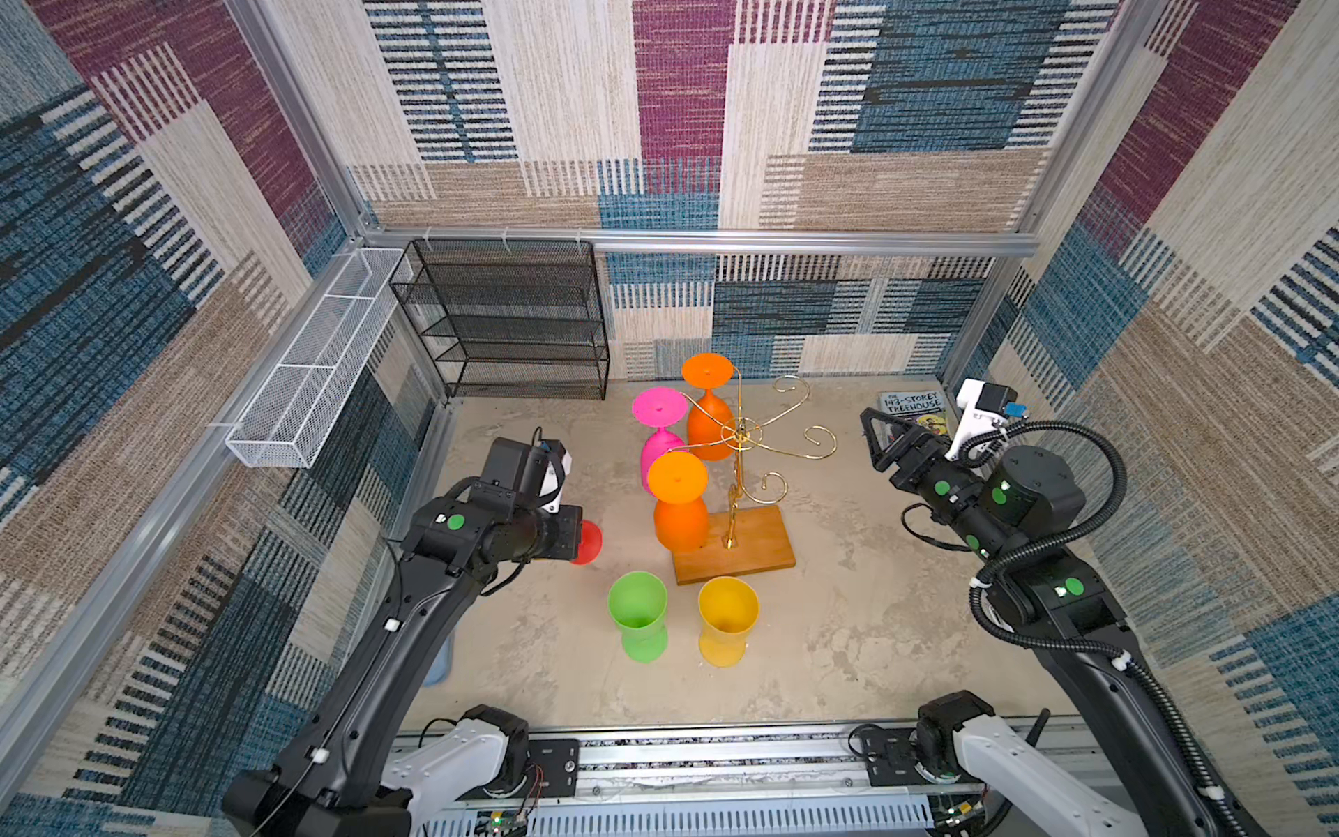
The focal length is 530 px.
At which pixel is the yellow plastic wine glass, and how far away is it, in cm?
(729, 606), 79.2 cm
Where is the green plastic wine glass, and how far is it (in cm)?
(638, 600), 79.3 cm
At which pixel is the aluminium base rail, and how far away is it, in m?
(627, 784), 0.739 m
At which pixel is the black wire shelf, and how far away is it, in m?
(500, 319), 1.125 m
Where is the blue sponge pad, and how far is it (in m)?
(437, 674), 0.809 m
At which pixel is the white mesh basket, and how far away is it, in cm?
(289, 417), 72.0 cm
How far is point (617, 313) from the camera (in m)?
1.131
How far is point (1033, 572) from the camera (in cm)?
47.8
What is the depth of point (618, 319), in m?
1.143
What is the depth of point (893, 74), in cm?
78.5
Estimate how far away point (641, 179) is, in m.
0.902
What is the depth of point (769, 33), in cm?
73.9
